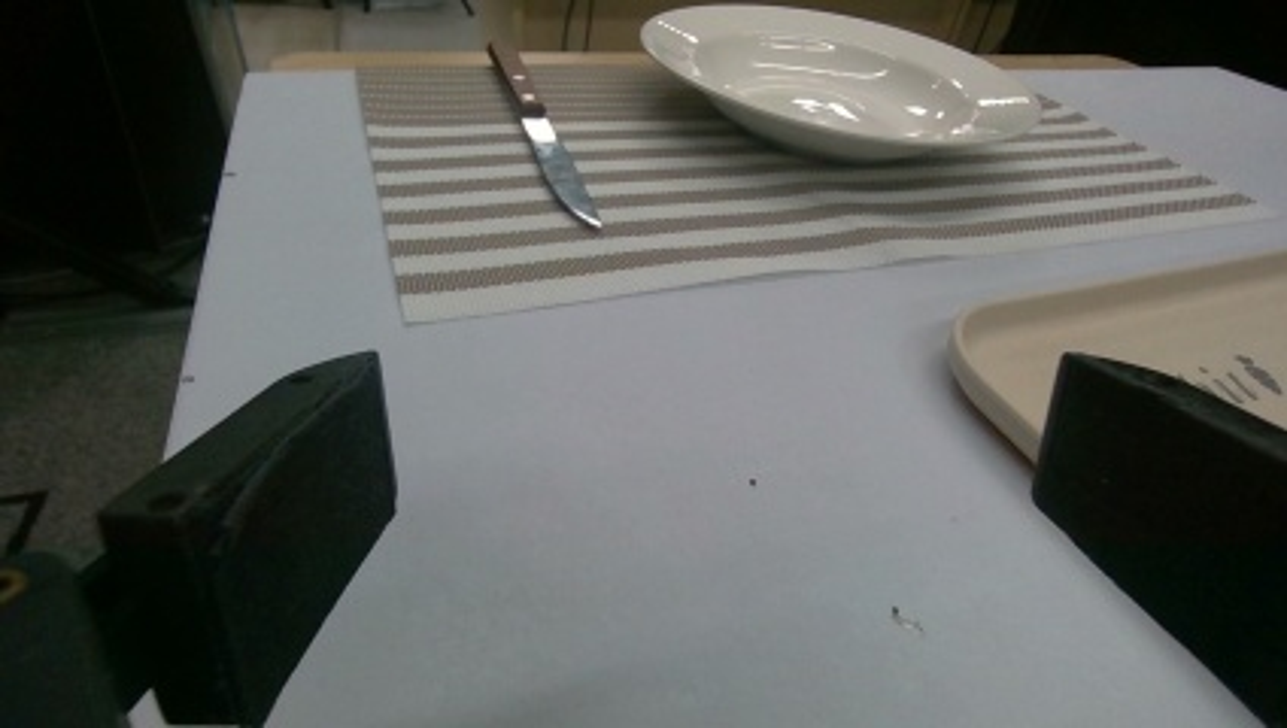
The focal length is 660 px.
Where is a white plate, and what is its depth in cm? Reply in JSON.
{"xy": [839, 83], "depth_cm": 40.1}
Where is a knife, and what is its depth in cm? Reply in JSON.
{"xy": [550, 153], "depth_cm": 29.8}
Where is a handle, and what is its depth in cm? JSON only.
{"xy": [508, 59], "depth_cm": 37.1}
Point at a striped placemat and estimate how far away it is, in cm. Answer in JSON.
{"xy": [720, 207], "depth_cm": 28.3}
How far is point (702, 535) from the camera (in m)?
0.16
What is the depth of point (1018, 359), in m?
0.22
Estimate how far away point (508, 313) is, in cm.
21.3
